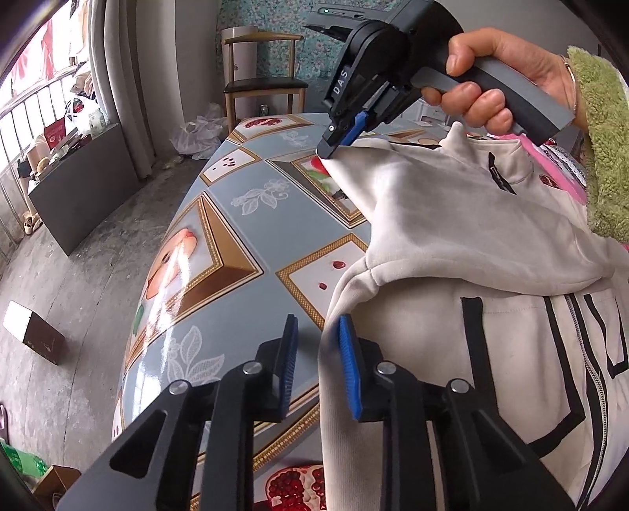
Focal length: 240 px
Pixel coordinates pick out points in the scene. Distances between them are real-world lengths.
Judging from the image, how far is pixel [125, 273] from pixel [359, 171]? 32.5 in.
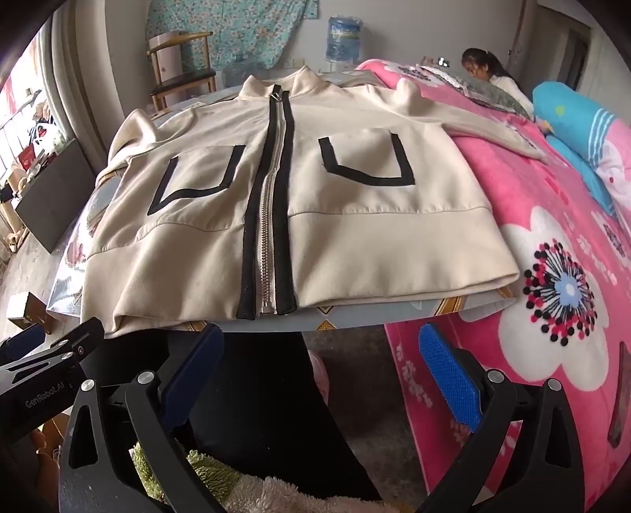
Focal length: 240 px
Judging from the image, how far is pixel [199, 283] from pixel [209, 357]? 3.8 in.
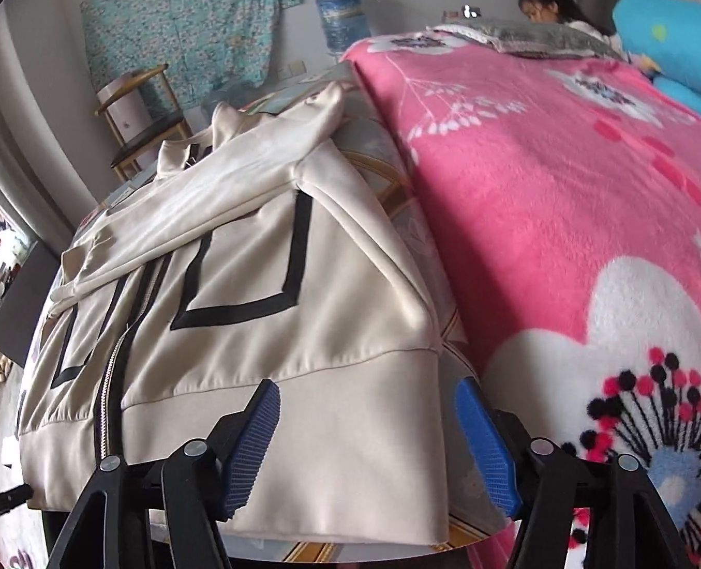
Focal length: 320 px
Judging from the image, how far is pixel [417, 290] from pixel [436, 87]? 12.5 in.
